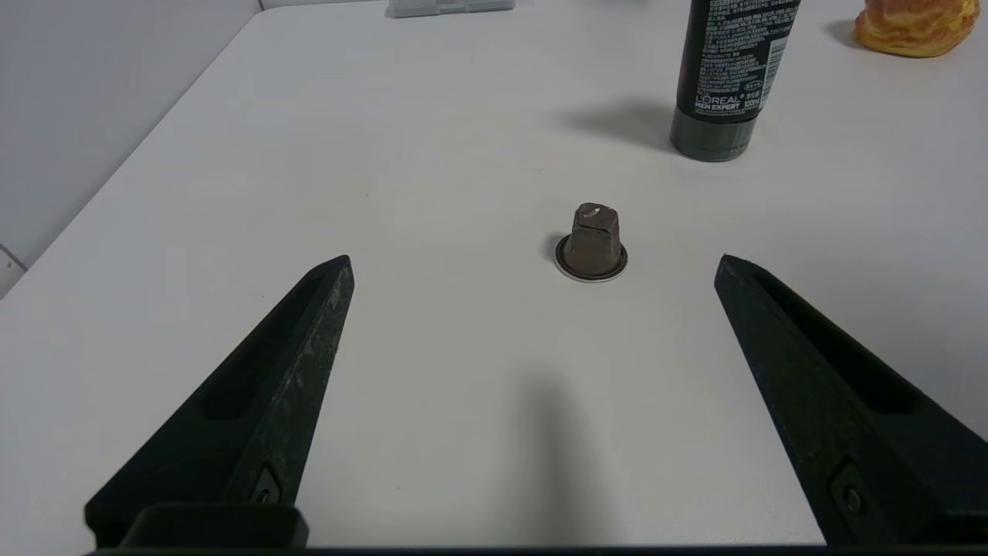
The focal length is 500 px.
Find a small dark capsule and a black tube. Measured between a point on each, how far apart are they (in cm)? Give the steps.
Small dark capsule: pixel (592, 244), depth ≈ 27.5 cm
Black tube: pixel (729, 77), depth ≈ 31.0 cm
Gap in the image plane ≈ 14.2 cm
Depth gap = 31.0 - 27.5 = 3.5 cm
Total distance = sqrt(gap in the image plane^2 + depth gap^2) = sqrt(14.2^2 + 3.5^2) = 14.6 cm
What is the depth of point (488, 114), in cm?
42.5
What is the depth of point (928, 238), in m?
0.292
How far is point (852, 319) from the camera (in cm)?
25.6
